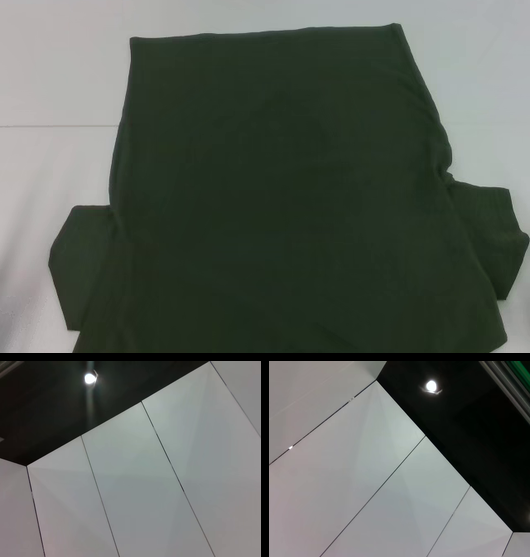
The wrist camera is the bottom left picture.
[request] Find how much deeper the point at (x=30, y=469) is than the point at (x=251, y=483) in this image.
[reply] 12.7 centimetres behind.
[request] need distance the round lamp at pixel (x=90, y=378) to the point at (x=251, y=483)
[reply] Roughly 61.4 centimetres in a straight line.
[request] Range to the round lamp at pixel (x=90, y=378)?
[reply] Somewhere near 86.1 centimetres.
